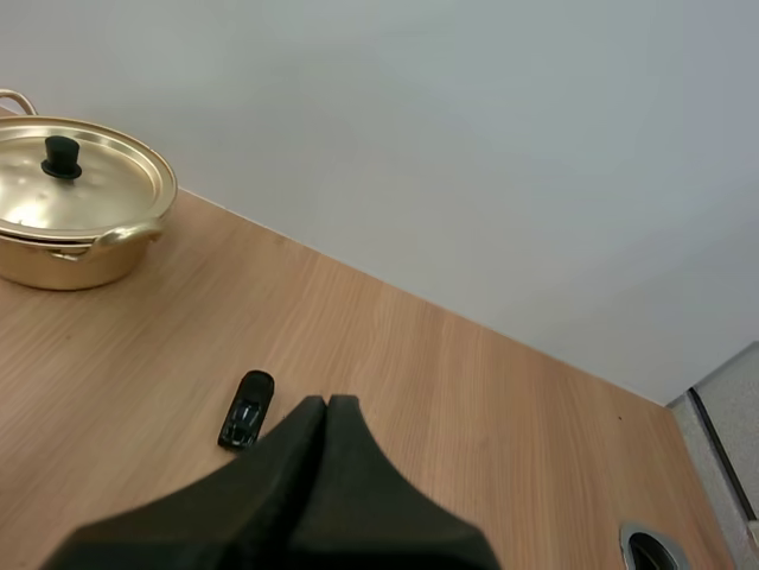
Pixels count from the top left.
Input: What's the actual width across the car? Use centimetres. A rough figure will do. Tell me briefly.
Output: I'd put it at 3 centimeters.
Input: How long is the car at its longest point? Use centimetres. A rough figure will do. Tell me briefly.
Output: It's about 7 centimeters long.
Input: Compute the depth of the round metal grommet in camera coordinates. Use centimetres. A rough figure will do. Tell me briefly.
Output: It's roughly 42 centimeters from the lens.
Input: Find the distance between the car seen at [247, 410] and the round metal grommet seen at [646, 550]. Use centimetres. A rough figure will do. Tell me briefly.
Output: Roughly 39 centimeters in a straight line.
